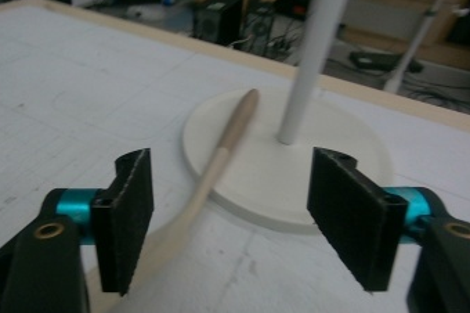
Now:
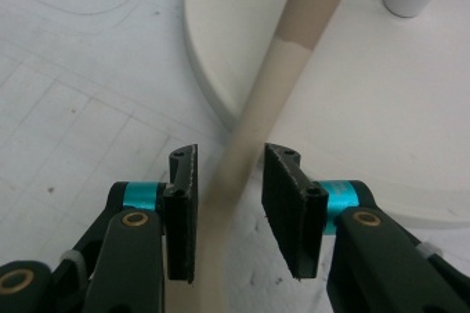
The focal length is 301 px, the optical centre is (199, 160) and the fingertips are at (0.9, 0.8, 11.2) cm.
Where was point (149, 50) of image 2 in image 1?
[164, 155]
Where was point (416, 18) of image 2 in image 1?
[292, 144]
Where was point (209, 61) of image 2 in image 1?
[191, 158]
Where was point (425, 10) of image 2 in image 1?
[296, 141]
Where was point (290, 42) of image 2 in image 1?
[222, 147]
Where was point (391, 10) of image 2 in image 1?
[280, 141]
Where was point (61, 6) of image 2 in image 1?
[123, 136]
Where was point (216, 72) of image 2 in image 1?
[195, 163]
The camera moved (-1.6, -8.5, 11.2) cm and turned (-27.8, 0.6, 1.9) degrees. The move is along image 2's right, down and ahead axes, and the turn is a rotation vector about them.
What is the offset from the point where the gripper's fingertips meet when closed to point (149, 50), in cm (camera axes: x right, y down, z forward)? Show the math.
Match in image 1: (164, 155)
Lens distortion: small
Corrected for the turn = (164, 155) rotated by (27.8, -0.6, -1.9) degrees = (153, -4)
Disparity in y = -4 - 50 = -54 px
Pixels from centre = -4 - 160 = -164 px
Depth = (focal length · move down - pixels from centre · move ahead) / disparity = (301 · (-8.5) - (-164) · 11.2) / (-54) = (-2558.5 - (-1836.8)) / (-54) = -721.7 / (-54) = 13.4 cm
Right of the camera = (x - centre x) · depth / focal length = (149 - 199) · 13.4 / 301 = -2.2 cm
Down from the camera = (y - centre y) · depth / focal length = (50 - 160) · 13.4 / 301 = -4.9 cm
Offset = (right, down, depth) - fingertips = (-2.2, -4.9, 13.4) - (0.9, 0.8, 11.2) = (-3.1, -5.7, 2.2) cm
Between the fingers? no
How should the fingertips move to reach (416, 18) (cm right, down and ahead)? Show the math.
Match in image 1: (292, 144)
Lens distortion: small
Corrected for the turn = (292, 144) rotated by (27.8, -0.6, -1.9) degrees = (300, -23)
Disparity in x = 300 - 416 = -116 px
Pixels from centre = 300 - 199 = 101 px
Depth = (focal length · move right - pixels from centre · move ahead) / disparity = (301 · (-1.6) - 101 · 11.2) / (-116) = (-481.6 - 1131.2) / (-116) = -1612.8 / (-116) = 13.9 cm
Right of the camera ≈ 10.2 cm
Down from the camera ≈ -6.6 cm
Offset = (right, down, depth) - fingertips = (10.2, -6.6, 13.9) - (0.9, 0.8, 11.2) = (9.3, -7.4, 2.7) cm
Between the fingers? no
